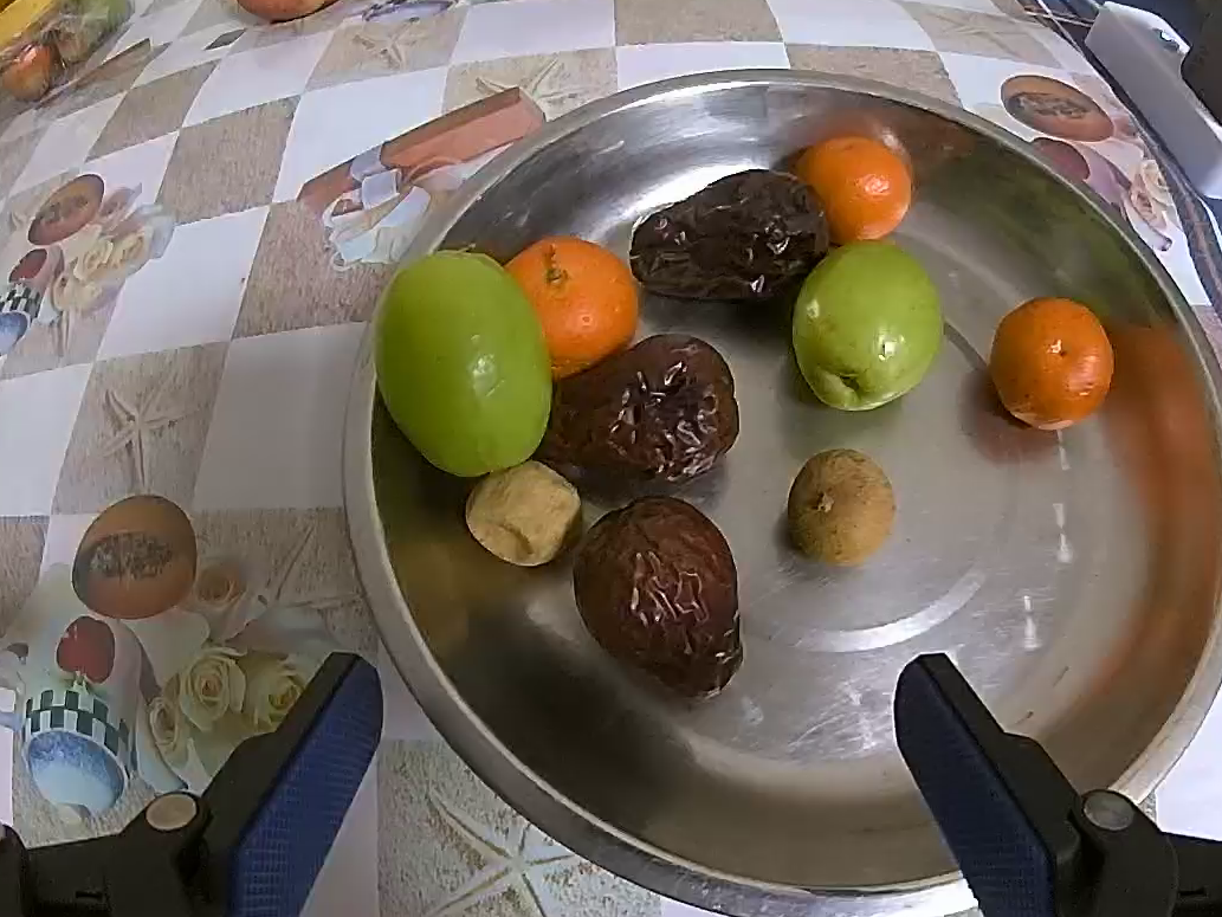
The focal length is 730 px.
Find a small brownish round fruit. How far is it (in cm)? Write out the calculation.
Pixel: (844, 493)
Edges: (841, 449), (841, 564)
Span in the image = 564 - 449 = 115 px
True span: about 2.6 cm
Distance from the camera = focal length * true span / span in the image = 730 * 2.6 / 115 = 16.5 cm
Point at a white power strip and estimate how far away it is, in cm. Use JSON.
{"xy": [1139, 45], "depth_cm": 24.0}
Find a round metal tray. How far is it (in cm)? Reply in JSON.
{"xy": [1080, 563], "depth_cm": 17.0}
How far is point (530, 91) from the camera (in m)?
0.245
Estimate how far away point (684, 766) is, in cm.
15.3
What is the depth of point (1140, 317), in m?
0.176
